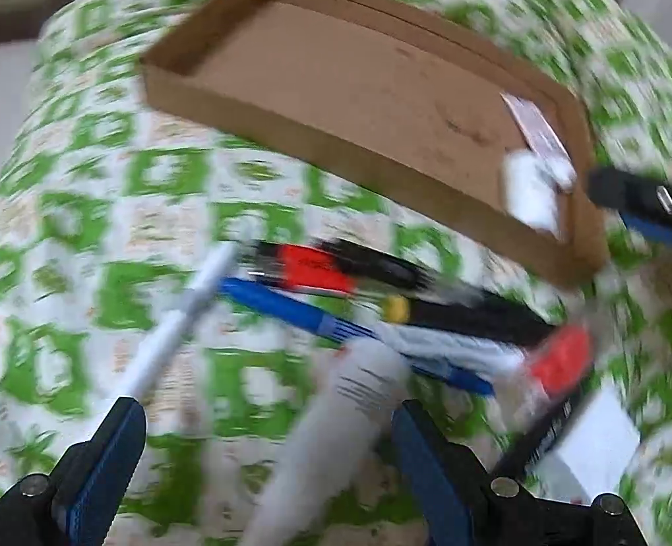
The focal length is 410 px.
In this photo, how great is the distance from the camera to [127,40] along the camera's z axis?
0.27m

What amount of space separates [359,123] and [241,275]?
0.442 ft

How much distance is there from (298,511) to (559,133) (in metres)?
0.36

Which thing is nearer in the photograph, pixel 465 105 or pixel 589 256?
pixel 589 256

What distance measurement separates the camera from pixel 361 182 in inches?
8.87

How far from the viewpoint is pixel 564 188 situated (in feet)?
0.88

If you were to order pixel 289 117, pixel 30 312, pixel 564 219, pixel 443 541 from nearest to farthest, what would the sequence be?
pixel 443 541, pixel 30 312, pixel 289 117, pixel 564 219

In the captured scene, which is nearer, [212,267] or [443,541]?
[443,541]

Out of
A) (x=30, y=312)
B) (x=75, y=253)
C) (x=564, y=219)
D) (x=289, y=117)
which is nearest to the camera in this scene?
(x=30, y=312)

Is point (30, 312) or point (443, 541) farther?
point (30, 312)

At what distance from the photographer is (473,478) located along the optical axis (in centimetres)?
7.6

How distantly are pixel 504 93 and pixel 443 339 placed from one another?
264 mm

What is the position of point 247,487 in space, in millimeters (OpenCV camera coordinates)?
(-31, 81, 135)

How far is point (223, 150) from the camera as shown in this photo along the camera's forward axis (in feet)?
0.70

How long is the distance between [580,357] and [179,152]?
24.9 cm

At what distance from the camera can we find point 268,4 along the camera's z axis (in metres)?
0.31

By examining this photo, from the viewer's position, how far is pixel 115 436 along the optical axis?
0.08m

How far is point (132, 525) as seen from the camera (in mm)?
112

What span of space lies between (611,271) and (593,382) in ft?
0.30

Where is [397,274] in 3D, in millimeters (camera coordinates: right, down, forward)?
(30, 1, 191)

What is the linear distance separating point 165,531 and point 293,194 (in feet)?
0.56

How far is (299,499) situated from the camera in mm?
125

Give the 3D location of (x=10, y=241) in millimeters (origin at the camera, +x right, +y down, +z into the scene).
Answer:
(-160, -18, 153)
